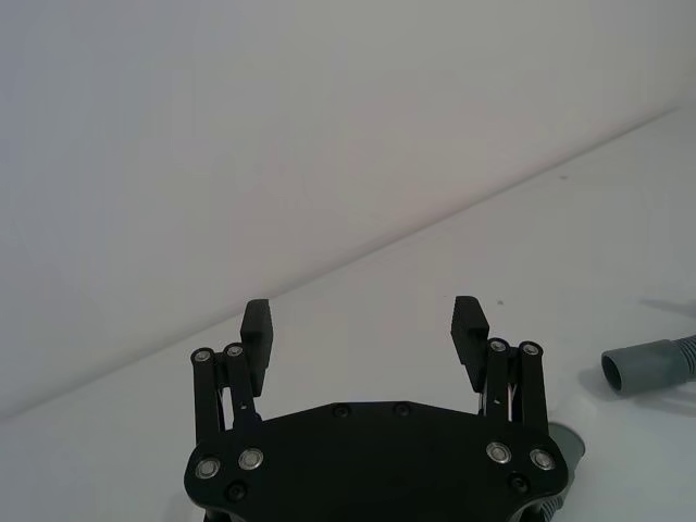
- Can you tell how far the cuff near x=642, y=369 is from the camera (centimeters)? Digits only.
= 24.9
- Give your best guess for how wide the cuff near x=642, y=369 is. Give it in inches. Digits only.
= 1.0
